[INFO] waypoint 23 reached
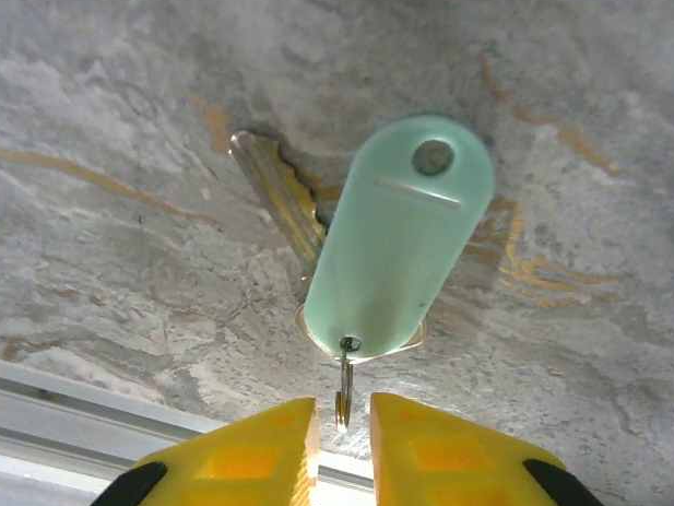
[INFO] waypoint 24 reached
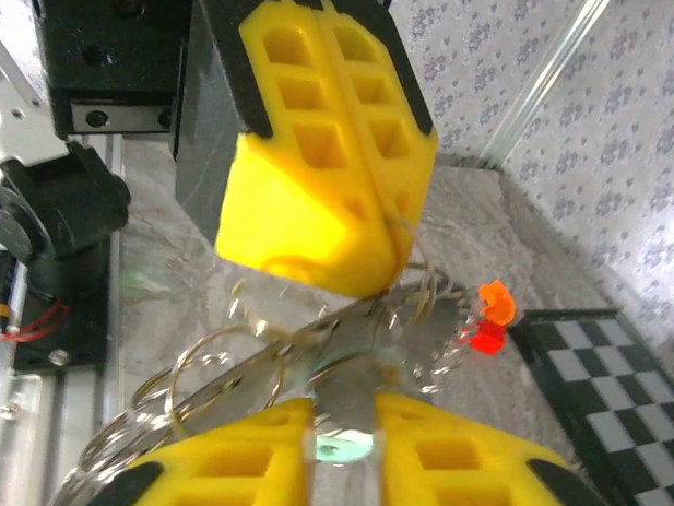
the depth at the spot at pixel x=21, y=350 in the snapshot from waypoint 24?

14.2 inches

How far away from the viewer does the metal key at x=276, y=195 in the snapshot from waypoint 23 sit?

2.7 inches

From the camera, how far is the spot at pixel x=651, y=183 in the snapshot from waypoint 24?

25.9 inches

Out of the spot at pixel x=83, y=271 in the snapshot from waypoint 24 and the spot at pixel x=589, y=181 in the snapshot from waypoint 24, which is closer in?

the spot at pixel x=83, y=271 in the snapshot from waypoint 24

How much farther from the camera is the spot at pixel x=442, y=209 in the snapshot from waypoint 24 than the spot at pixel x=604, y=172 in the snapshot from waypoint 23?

26.2 inches

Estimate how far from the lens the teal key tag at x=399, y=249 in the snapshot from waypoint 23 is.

2.9 inches

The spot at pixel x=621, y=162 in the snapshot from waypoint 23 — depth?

2.4 inches

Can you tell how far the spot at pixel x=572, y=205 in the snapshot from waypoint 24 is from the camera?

30.6 inches

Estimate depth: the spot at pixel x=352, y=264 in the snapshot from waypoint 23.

3.0 inches

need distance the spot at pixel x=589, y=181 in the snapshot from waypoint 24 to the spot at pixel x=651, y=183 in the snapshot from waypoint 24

4.1 inches

